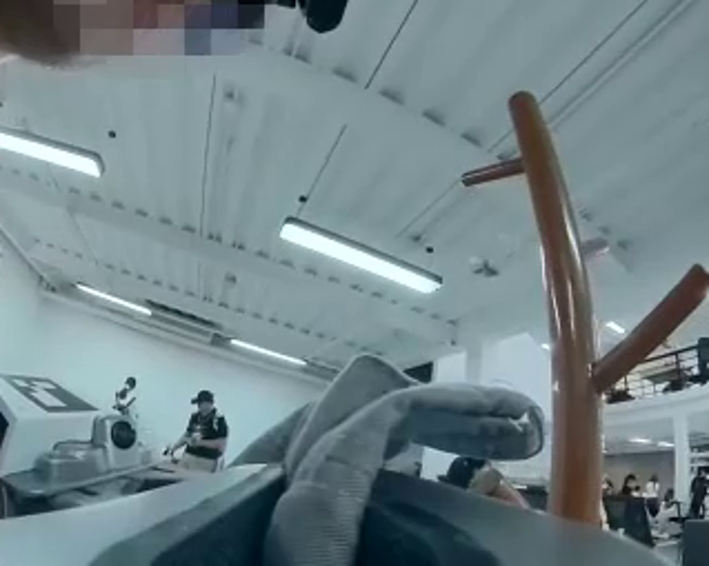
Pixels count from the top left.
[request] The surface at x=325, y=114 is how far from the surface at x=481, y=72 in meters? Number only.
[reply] 0.79
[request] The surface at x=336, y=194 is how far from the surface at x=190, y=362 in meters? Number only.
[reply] 3.89
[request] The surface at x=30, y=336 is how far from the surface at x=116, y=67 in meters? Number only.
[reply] 5.17
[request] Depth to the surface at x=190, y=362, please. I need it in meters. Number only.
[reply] 4.69
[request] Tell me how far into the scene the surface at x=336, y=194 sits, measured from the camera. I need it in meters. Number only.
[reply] 2.25
